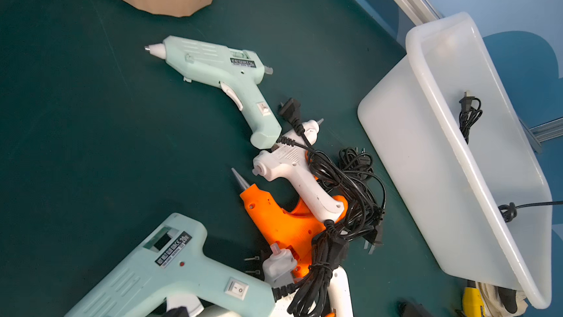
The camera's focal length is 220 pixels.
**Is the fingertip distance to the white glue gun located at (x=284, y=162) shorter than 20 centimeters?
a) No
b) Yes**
b) Yes

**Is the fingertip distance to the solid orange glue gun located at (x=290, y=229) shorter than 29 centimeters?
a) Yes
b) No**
a) Yes

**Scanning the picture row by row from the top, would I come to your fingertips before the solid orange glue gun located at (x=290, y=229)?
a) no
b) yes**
a) no

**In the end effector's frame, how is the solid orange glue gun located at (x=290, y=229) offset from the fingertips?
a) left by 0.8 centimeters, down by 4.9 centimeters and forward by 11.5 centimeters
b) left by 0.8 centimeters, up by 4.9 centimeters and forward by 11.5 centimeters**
a) left by 0.8 centimeters, down by 4.9 centimeters and forward by 11.5 centimeters

